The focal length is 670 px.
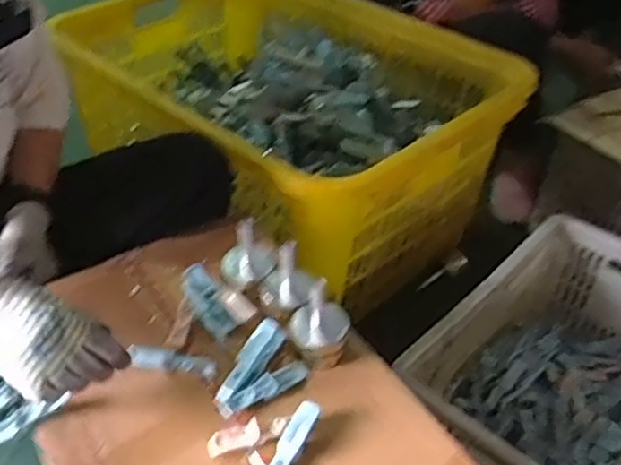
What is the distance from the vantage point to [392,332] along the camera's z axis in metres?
1.365

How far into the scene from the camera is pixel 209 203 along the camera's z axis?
0.942 meters

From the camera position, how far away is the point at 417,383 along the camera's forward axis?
2.735 feet

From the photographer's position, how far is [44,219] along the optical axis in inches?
35.11

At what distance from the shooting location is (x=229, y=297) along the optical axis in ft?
2.686

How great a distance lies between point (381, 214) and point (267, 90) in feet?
1.158

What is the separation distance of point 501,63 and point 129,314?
2.738 ft

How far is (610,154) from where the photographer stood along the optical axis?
122.7cm

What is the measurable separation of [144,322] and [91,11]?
1002 millimetres

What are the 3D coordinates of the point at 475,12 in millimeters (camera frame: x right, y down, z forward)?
(353, -476, 1480)

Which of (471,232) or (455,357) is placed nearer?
(455,357)

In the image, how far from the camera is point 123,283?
0.820 meters

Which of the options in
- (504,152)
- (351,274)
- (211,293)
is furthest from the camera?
(504,152)

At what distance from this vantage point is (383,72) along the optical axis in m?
1.463

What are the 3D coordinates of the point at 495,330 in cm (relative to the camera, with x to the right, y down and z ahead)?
(30.6, 16.2, 114.7)

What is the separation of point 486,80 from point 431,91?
0.164 meters

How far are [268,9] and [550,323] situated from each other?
37.83 inches

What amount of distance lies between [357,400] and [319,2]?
111.9 centimetres

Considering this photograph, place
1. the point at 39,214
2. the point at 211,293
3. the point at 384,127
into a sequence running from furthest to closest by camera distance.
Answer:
1. the point at 384,127
2. the point at 39,214
3. the point at 211,293

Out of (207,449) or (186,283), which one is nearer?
(207,449)

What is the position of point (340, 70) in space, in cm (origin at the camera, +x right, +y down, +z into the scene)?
(5.6, -30.4, 127.1)

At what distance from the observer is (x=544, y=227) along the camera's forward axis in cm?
110.9
